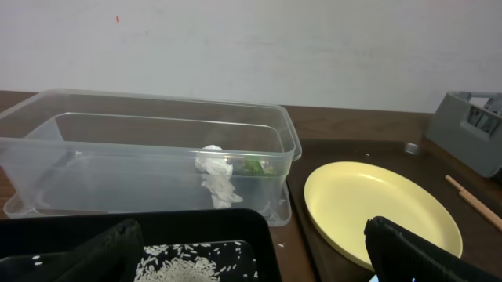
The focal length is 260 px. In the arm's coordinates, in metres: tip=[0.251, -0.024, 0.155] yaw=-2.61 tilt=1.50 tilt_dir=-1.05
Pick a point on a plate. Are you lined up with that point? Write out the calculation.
Plate: at (356, 191)
Spot straight below the gripper: below the picture
Gap right in the picture ≈ 0.168 m
Gap up in the picture ≈ 0.214 m
Picture right, in the arm's axes = (cos(yaw), sin(yaw)) = (cos(-2.61), sin(-2.61)) = (-0.862, -0.507)
Picture up, in the arm's axes = (-sin(yaw), cos(yaw)) = (0.507, -0.862)
Move = gap right × picture right + gap up × picture up = 0.168 × (-0.862, -0.507) + 0.214 × (0.507, -0.862) = (-0.036, -0.270) m
Target = tip + move = (0.251, -0.024) + (-0.036, -0.270) = (0.215, -0.294) m
Length of the move = √((-0.036)² + (-0.270)²) = 0.272 m
Lined up (within 0.02 m)? 0.272 ≥ 0.02, so no
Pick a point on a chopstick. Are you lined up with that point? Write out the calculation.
Chopstick: at (481, 208)
Spot straight below the gripper: below the picture
Gap right in the picture ≈ 0.344 m
Gap up in the picture ≈ 0.197 m
Picture right, in the arm's axes = (cos(yaw), sin(yaw)) = (cos(-2.61), sin(-2.61)) = (-0.862, -0.507)
Picture up, in the arm's axes = (-sin(yaw), cos(yaw)) = (0.507, -0.862)
Move = gap right × picture right + gap up × picture up = 0.344 × (-0.862, -0.507) + 0.197 × (0.507, -0.862) = (-0.197, -0.344) m
Target = tip + move = (0.251, -0.024) + (-0.197, -0.344) = (0.054, -0.368) m
Length of the move = √((-0.197)² + (-0.344)²) = 0.396 m
Lined up (within 0.02 m)? 0.396 ≥ 0.02, so no
